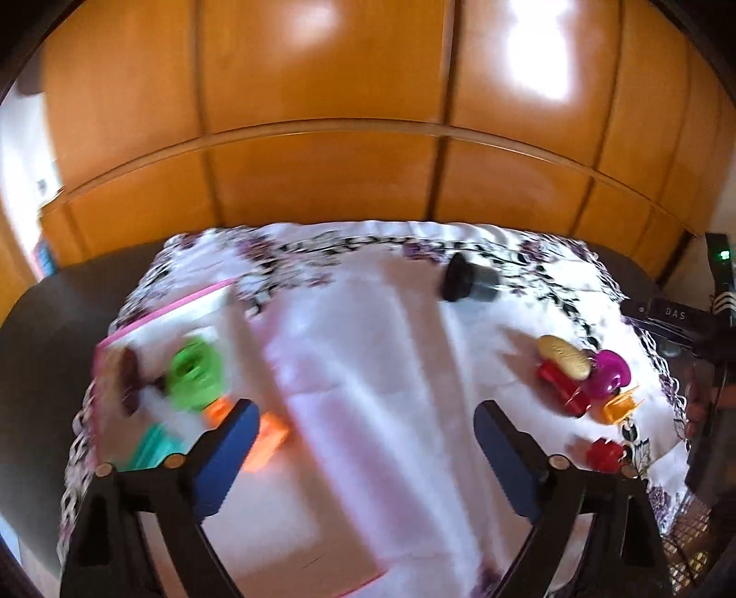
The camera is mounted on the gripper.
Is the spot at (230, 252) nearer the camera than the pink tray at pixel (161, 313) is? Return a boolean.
False
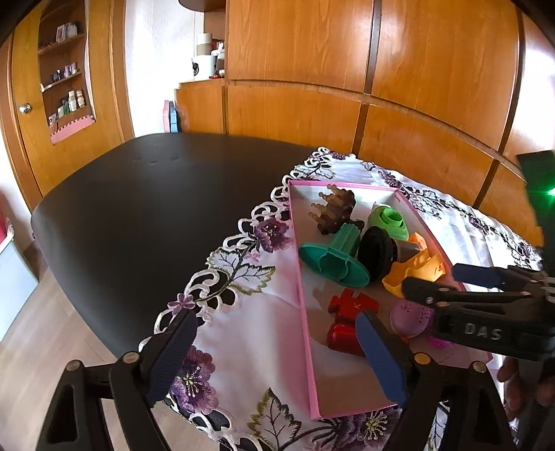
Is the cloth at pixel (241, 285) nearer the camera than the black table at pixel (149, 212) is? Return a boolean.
True
